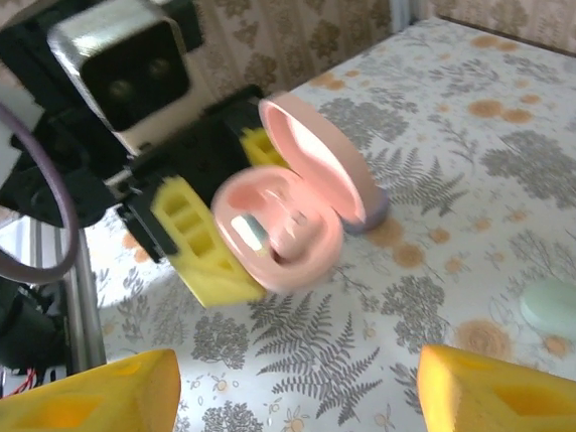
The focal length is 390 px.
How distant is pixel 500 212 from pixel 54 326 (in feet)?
1.649

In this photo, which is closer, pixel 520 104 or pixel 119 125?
pixel 119 125

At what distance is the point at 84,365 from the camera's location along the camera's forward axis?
417 mm

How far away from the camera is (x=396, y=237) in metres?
0.416

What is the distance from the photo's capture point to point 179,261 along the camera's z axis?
164 mm

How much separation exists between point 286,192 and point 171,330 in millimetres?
314

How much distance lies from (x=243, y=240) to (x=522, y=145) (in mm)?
427

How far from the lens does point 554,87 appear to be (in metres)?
0.503

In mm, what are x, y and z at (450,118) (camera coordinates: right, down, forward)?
(216, -130, 518)

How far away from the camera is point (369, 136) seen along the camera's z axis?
54.1 cm

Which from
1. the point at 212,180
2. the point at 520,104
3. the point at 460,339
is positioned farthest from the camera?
the point at 520,104

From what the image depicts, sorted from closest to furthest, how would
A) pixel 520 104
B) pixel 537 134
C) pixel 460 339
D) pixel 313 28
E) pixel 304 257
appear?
pixel 304 257, pixel 460 339, pixel 537 134, pixel 520 104, pixel 313 28

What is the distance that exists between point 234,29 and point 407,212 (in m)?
0.448

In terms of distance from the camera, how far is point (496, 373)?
74 mm

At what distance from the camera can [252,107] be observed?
19.6 cm

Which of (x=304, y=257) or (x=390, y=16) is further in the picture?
(x=390, y=16)

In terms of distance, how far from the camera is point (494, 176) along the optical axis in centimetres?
43.2

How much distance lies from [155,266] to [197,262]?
1.166ft

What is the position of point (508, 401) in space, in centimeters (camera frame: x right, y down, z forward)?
(4.0, 3.4, 7.0)

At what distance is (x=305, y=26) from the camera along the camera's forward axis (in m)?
0.718

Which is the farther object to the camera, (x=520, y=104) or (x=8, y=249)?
(x=8, y=249)

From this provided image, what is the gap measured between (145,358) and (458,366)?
0.214 feet

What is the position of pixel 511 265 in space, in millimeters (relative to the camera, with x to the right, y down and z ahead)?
(206, 46, 357)
